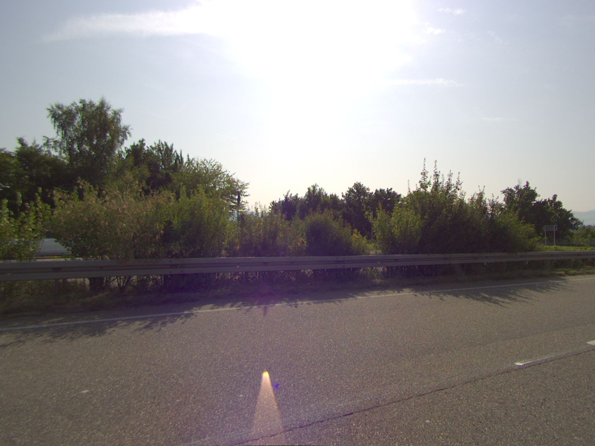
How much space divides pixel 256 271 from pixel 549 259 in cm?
1234

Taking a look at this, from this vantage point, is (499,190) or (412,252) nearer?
(412,252)

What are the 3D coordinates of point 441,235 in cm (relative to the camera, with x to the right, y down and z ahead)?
(436, 35, 1129)

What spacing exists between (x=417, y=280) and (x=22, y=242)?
881 cm

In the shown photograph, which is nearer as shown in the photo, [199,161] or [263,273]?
[263,273]

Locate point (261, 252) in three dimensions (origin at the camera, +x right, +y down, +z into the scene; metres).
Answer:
(-0.83, 0.67, 8.44)

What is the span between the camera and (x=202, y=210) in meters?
7.69

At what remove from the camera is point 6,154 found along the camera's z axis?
71.2ft

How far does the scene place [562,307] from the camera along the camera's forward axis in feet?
24.2

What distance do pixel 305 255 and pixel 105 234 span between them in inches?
170

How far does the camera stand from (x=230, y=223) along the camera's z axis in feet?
29.2

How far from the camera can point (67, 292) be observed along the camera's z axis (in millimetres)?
6472

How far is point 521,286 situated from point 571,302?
194 cm

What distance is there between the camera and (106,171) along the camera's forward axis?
26932mm

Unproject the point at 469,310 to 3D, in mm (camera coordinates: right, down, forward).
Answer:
(3120, 1543, 6776)

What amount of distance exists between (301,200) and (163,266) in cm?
5513

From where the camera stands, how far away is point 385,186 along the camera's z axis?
54.3m

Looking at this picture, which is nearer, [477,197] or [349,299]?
[349,299]

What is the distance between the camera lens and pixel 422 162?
12141 millimetres

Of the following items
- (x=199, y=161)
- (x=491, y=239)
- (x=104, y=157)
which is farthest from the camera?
(x=199, y=161)

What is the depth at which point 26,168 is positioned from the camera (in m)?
25.1

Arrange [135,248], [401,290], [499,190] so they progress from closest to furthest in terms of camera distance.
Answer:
[135,248], [401,290], [499,190]

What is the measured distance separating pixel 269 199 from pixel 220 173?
998 inches
